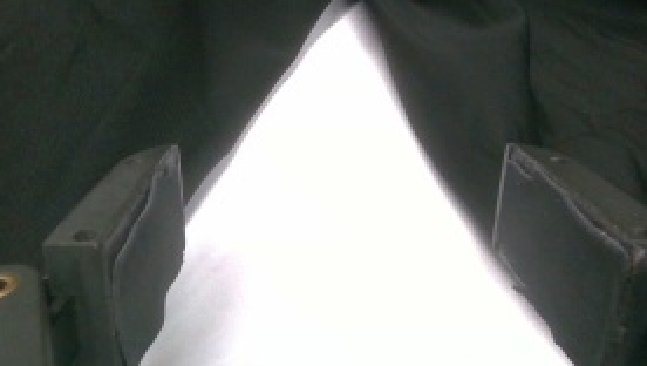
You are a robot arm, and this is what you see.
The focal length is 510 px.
<question>How far does pixel <474, 170> lie from the point of view of this shot? Answer in cm. Answer in JSON.</question>
<answer>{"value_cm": 15}</answer>
<question>What is the depth value of pixel <303, 92>? Answer in cm. Answer in JSON.</question>
<answer>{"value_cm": 16}</answer>
<question>Does pixel <470, 151> sit beyond the 7 centimetres mark from the camera? Answer in JSON.</question>
<answer>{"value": true}</answer>
<question>Is it pixel <59, 57> or pixel <310, 3> that's farther from the camera? Answer in JSON.</question>
<answer>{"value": "pixel <310, 3>"}</answer>
<question>Please tell me the depth of pixel <130, 141> as seen from the camera. Answer in cm. Answer in JSON.</question>
<answer>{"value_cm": 12}</answer>
<question>Can you tell how far pixel <230, 52> is from the camera? Answer in cm. Answer in JSON.</question>
<answer>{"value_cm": 15}</answer>
